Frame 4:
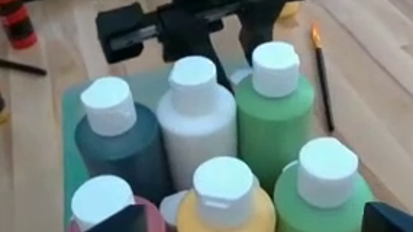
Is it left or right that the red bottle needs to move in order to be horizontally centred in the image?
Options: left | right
right
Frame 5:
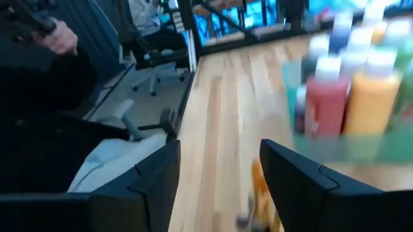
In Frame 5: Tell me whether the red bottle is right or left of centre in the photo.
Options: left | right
right
